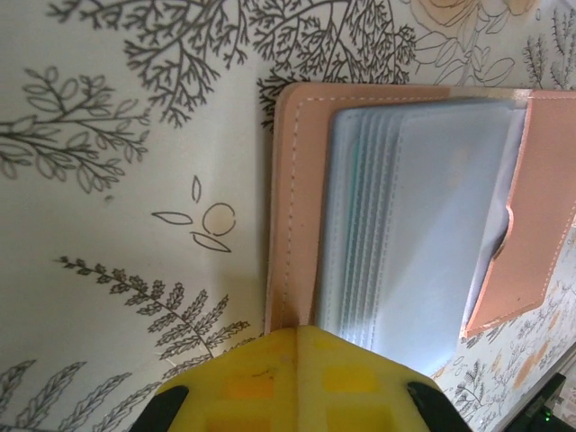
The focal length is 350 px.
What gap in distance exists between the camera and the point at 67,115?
0.167 ft

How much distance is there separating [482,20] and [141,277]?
118 mm

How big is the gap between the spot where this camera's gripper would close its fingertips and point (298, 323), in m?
0.007

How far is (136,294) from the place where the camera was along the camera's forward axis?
0.066 metres

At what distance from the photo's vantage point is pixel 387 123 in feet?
0.250

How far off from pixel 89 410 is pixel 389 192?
0.078m

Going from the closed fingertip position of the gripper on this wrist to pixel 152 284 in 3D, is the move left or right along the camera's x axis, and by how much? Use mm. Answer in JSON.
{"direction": "left", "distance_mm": 29}

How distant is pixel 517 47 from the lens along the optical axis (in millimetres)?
122

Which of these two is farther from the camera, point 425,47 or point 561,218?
point 561,218

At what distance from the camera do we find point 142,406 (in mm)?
76

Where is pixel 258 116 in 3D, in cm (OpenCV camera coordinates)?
(-0.6, -2.0, 7.0)

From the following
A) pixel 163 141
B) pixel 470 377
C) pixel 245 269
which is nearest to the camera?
pixel 163 141

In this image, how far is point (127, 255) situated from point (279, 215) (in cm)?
3.1

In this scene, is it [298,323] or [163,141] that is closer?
[163,141]

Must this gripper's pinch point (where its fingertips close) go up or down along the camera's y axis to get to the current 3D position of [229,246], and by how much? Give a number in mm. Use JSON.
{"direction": "up", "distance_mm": 28}

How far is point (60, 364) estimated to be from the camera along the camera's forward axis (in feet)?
0.203

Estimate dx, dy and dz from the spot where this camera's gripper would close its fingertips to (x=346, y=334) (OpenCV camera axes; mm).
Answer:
(13, -2, 3)

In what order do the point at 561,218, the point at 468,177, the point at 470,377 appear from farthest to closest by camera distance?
1. the point at 470,377
2. the point at 561,218
3. the point at 468,177

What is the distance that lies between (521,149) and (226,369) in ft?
0.407

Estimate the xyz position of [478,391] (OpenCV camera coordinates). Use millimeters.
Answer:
(132, 123, 245)

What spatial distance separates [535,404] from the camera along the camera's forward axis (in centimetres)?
40.3

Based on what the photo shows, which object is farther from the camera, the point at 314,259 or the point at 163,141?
the point at 314,259

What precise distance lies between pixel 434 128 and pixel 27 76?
8.0 cm

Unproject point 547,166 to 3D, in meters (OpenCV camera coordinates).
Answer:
(0.105, -0.021, 0.142)

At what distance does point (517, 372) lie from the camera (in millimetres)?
303

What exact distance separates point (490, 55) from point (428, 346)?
0.334ft

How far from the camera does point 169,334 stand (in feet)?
0.242
